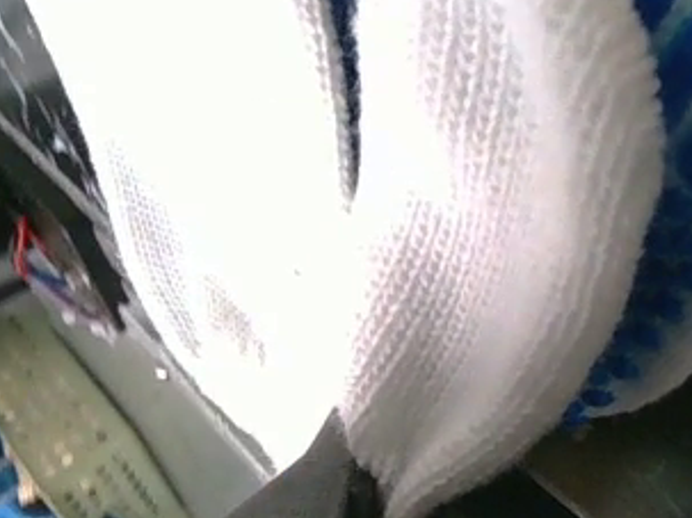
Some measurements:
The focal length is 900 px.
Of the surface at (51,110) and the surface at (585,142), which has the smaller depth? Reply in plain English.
Of the surface at (51,110) and the surface at (585,142), the one in front from the camera's view is the surface at (585,142).
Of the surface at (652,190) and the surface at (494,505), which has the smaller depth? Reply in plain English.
Of the surface at (652,190) and the surface at (494,505), the one in front from the camera's view is the surface at (652,190).
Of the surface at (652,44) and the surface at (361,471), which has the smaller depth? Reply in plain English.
Of the surface at (652,44) and the surface at (361,471), the one in front from the camera's view is the surface at (652,44).
